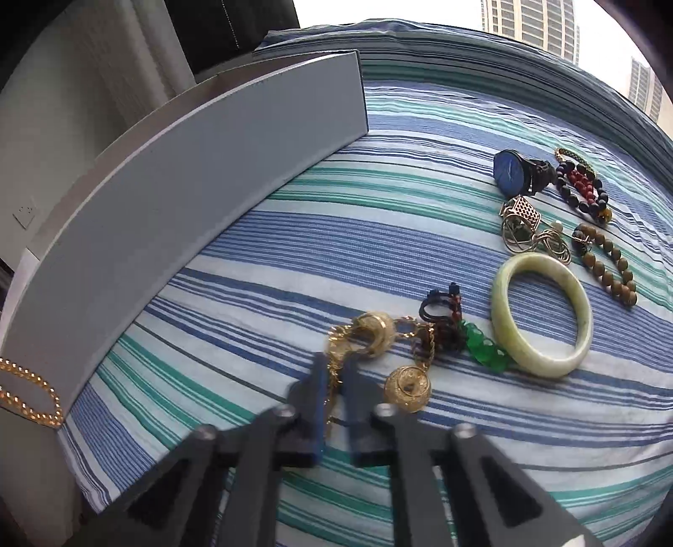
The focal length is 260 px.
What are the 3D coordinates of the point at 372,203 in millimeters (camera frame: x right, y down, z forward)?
(30, -64, 183)

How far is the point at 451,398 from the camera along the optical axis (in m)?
0.11

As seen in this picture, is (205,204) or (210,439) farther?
(205,204)

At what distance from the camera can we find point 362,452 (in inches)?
2.61

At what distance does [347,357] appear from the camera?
12.3 cm

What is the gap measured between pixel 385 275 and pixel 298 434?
103 millimetres

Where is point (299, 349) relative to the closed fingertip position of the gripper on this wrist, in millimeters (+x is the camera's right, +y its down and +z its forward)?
(-19, -5, 6)

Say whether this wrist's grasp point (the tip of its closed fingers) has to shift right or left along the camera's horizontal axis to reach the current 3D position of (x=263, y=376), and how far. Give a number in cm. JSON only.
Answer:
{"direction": "left", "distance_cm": 3.8}

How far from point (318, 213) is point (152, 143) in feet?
0.43

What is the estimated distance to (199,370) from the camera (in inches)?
5.41

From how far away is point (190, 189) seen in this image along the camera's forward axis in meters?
0.15

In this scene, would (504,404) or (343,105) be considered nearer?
(504,404)

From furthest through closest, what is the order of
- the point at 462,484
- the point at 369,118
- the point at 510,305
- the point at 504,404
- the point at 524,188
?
the point at 369,118 → the point at 524,188 → the point at 510,305 → the point at 504,404 → the point at 462,484

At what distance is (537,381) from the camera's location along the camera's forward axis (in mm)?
100

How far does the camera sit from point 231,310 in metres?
0.16

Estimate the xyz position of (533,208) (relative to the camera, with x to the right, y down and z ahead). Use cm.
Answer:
(14.9, -6.1, 14.3)

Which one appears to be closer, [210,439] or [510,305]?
[210,439]

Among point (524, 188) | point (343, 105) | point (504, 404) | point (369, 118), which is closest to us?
point (504, 404)

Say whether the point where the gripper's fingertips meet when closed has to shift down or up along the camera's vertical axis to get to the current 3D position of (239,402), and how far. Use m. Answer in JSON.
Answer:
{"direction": "down", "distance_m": 0.024}

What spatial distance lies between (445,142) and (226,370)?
0.28m

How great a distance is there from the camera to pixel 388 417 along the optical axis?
7.5 cm

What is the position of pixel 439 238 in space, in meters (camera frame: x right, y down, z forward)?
(0.070, -0.034, 0.157)

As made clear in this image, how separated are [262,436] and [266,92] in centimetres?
20.7

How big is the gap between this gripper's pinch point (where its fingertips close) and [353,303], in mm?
34

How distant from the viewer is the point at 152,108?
47.7 centimetres

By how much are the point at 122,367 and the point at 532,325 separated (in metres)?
0.29

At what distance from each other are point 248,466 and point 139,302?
179mm
